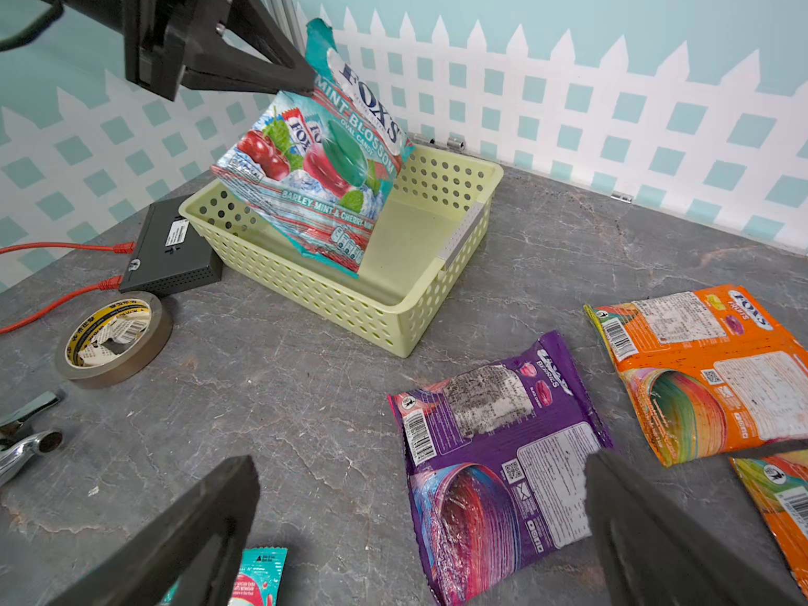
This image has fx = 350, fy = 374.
Against the pale yellow-green perforated plastic basket at (432,224), in depth from the camera, the purple candy bag at (501,430) is closer.
The correct sideways move for the gripper to line up with the tape roll is to the left.
The displacement taking the small black box at (173,264) to the tape roll at (89,375), expressed in the camera's left/right, up/down and forward/back, is 0.9 inches left, 4.0 inches down and 3.2 inches back.
the on-screen vertical direction for getting the purple candy bag at (501,430) to the small black box at (173,264) is up
Sliding the tape roll over to the pale yellow-green perforated plastic basket at (432,224) would move it in the image in this vertical direction: up.
Carrying the tape roll to the purple candy bag at (501,430) means a horizontal move to the right in the frame.
In the image, the tape roll is, relative to the pale yellow-green perforated plastic basket at (432,224), on the left.
